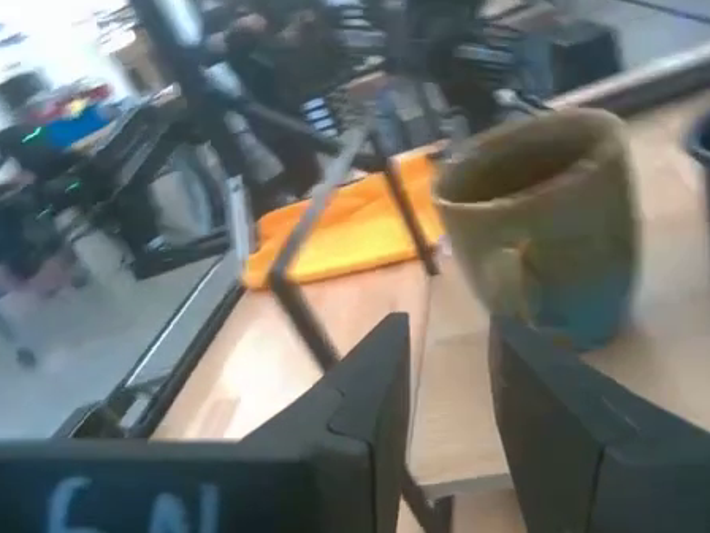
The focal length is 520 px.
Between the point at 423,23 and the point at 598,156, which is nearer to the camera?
the point at 598,156

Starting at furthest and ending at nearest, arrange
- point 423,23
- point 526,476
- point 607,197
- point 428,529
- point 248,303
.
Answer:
point 248,303 > point 423,23 > point 428,529 > point 607,197 > point 526,476

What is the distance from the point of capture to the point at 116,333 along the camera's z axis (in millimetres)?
3255

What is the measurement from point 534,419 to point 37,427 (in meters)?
3.09

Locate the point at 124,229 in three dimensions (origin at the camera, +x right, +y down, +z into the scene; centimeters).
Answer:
(-37.7, -6.2, 88.2)

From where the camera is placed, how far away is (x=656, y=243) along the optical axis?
0.34 meters

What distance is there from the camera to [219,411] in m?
0.48

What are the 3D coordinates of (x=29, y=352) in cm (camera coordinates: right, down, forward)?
(-215.1, 57.3, 360.7)

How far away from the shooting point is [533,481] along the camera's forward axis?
0.261ft

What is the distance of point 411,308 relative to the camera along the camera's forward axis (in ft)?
1.60

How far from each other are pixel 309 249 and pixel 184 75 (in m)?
0.29

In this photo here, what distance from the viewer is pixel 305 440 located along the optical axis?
6.2 cm

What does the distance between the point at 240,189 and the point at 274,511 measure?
79.2 cm

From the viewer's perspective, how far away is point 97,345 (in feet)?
10.61

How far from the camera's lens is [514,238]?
21.7 cm

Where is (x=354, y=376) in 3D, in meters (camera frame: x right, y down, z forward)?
(0.000, 0.017, 0.081)

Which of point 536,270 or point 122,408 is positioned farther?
point 122,408

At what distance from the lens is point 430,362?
0.34 meters

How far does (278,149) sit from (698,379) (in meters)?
0.66

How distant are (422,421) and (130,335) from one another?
315.2 centimetres

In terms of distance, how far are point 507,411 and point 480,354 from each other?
0.801 ft

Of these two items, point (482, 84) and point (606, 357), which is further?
point (482, 84)

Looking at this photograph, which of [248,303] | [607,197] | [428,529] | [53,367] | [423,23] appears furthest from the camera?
[53,367]
